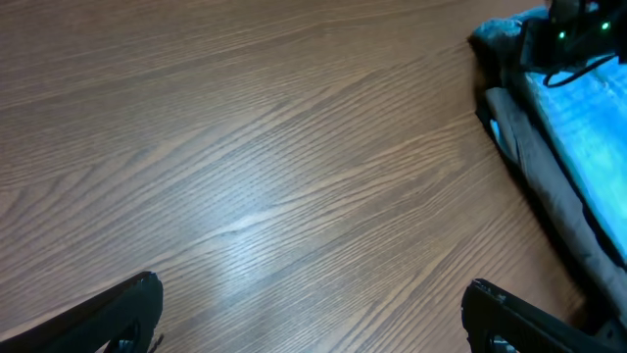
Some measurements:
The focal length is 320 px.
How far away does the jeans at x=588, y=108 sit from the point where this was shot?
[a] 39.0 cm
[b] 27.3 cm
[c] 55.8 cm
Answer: [c] 55.8 cm
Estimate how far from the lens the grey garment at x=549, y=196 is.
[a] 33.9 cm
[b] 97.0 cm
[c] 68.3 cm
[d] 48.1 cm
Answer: [d] 48.1 cm
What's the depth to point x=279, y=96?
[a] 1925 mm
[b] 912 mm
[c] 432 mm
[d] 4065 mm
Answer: [c] 432 mm
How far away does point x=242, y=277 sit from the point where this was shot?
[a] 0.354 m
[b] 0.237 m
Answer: [a] 0.354 m
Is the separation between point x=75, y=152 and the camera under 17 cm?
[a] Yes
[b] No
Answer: [b] No
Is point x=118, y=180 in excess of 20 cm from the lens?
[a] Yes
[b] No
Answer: [a] Yes
